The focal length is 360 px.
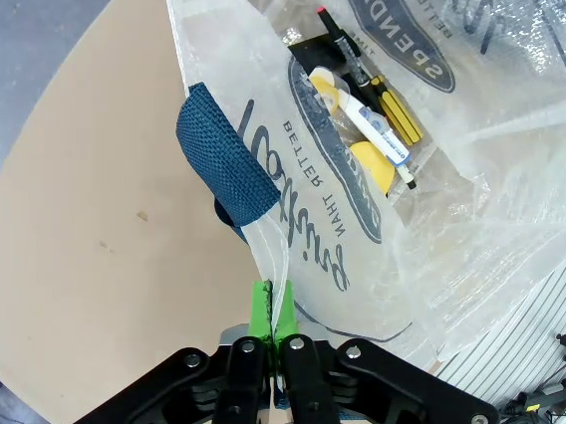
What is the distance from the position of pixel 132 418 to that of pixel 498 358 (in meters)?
0.74

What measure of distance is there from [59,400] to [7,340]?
0.370 ft

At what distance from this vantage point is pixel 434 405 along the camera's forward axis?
0.08 meters

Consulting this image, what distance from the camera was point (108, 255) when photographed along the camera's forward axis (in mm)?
374

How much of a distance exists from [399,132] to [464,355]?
1.556 ft

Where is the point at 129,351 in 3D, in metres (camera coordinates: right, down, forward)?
(-0.188, 0.171, 0.390)

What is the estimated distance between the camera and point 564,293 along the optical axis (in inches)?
23.05

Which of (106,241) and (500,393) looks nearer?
(106,241)

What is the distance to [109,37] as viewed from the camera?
342 mm

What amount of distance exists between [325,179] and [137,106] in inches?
9.75

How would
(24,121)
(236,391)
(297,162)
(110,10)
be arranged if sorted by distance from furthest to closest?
1. (24,121)
2. (110,10)
3. (297,162)
4. (236,391)

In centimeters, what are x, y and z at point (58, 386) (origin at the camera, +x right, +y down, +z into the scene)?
(-31.3, 24.4, 39.1)

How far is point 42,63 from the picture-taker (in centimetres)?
113.5

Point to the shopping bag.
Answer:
(312, 227)

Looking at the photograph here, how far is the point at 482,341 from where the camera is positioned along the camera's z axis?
22.78 inches

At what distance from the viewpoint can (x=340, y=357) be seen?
10.1cm

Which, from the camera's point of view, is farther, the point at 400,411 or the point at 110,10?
the point at 110,10

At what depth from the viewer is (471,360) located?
1.912 ft
